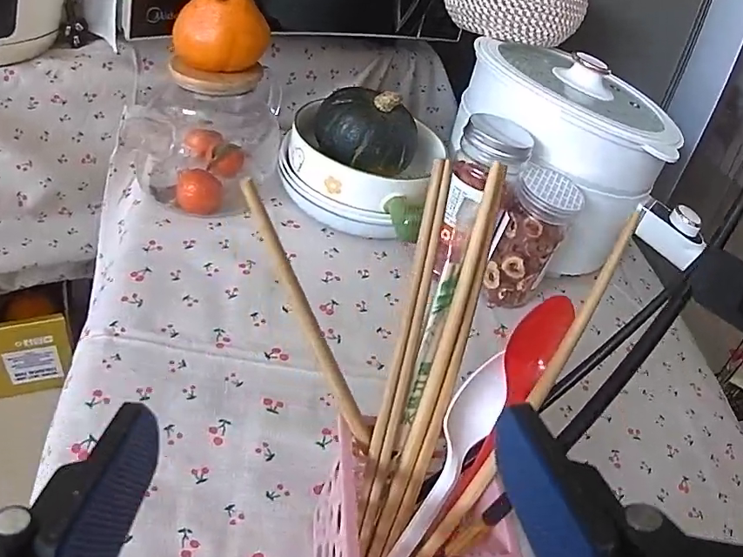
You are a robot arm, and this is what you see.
need width of the squash near (364, 127)
Reply in plain English.
=> Approximately 0.095 m.
Taking depth into account, what's the distance between the squash near (364, 127) and the white spoon near (480, 399)? Reply in plain English.
=> approx 0.298 m
Please report the distance between the lens and the white spoon. Reply in plain English.
=> The white spoon sits about 0.227 m away.
Could you figure out which of the white pot near (601, 131) and the squash near (364, 127) is farther away? Reply in plain English.
=> The squash.
